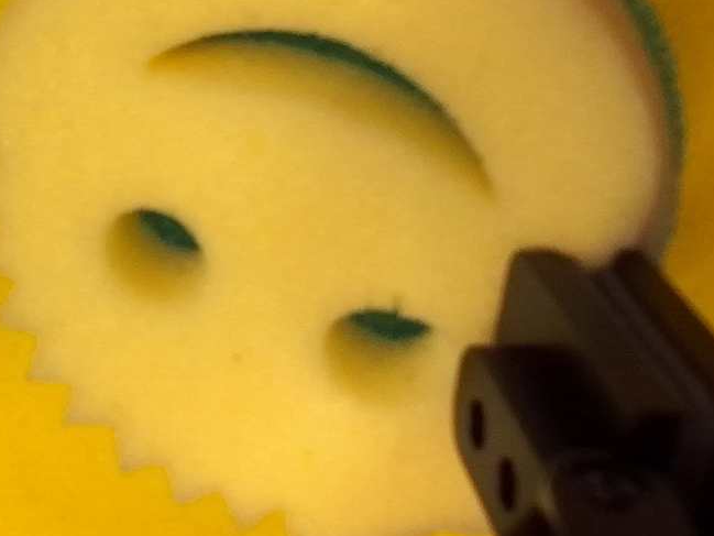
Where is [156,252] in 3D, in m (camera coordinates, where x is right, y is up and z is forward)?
(-0.030, 0.002, 0.175)

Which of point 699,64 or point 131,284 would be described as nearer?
point 131,284

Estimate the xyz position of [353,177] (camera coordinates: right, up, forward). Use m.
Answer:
(-0.001, 0.012, 0.158)

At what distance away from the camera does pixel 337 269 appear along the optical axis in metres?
0.164

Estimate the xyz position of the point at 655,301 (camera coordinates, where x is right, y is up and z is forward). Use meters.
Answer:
(0.033, -0.004, 0.145)

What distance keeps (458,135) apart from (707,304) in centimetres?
11.4

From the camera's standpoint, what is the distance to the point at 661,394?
0.420 ft

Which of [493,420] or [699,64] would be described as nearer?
[493,420]

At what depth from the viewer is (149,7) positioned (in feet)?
0.490

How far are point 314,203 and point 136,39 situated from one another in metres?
0.032

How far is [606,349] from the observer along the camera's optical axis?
13.4 centimetres

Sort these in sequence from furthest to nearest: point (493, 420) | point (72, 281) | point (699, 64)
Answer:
point (699, 64)
point (72, 281)
point (493, 420)

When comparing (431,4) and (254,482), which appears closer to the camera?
(431,4)

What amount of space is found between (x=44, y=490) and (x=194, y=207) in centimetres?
13.7

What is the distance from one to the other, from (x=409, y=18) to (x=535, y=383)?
46mm

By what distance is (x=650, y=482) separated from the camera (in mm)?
119

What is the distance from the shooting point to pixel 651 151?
15.4cm

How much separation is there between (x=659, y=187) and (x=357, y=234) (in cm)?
3.7

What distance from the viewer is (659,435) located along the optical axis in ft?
0.408

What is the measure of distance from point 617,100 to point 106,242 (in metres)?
0.070

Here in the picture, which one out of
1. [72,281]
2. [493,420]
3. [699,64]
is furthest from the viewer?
[699,64]

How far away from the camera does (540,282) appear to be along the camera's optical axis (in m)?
0.148

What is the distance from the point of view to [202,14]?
0.149 m
